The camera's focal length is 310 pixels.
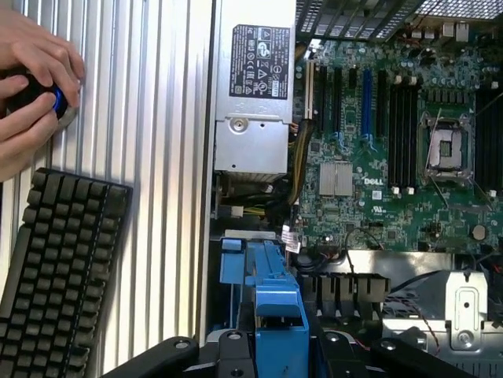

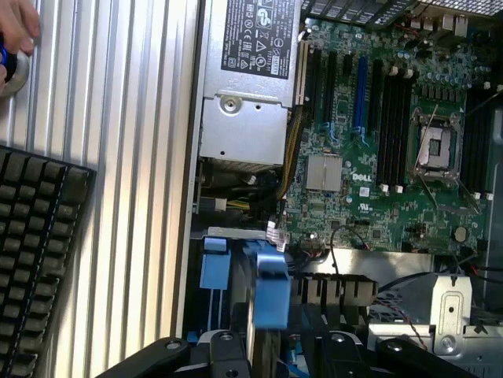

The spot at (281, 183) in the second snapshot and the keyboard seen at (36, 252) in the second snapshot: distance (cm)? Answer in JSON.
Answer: {"answer_cm": 27.3}
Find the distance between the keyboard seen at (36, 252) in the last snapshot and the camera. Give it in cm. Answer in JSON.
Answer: {"answer_cm": 33.1}
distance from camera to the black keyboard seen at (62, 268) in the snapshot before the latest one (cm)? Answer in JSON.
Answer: {"answer_cm": 38.1}
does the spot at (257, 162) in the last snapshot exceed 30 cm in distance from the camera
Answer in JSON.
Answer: {"answer": false}
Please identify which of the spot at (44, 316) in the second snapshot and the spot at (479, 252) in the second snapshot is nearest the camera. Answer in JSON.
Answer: {"answer": "spot at (44, 316) in the second snapshot"}
